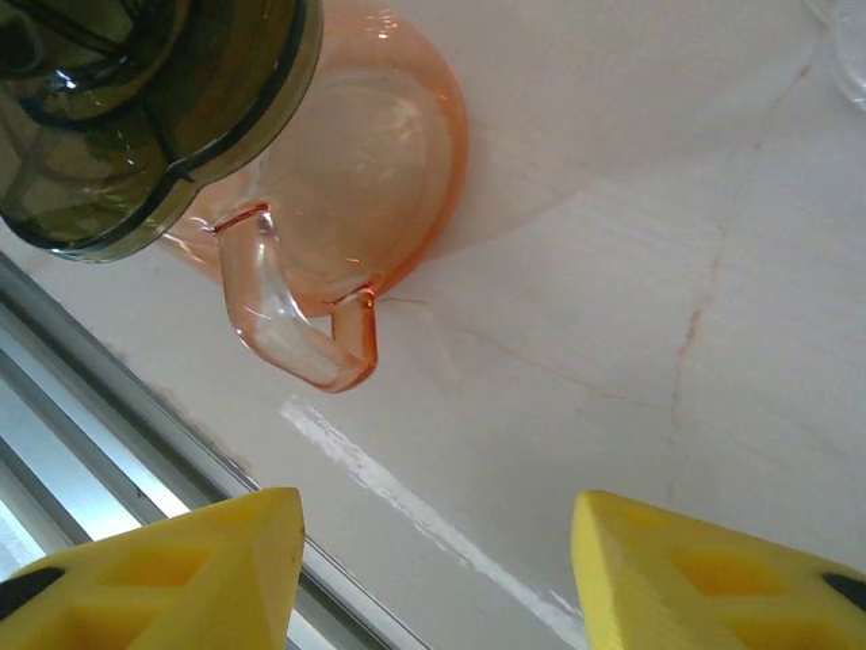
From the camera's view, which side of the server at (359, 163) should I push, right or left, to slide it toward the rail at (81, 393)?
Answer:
right
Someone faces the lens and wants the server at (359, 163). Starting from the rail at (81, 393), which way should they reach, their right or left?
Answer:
left
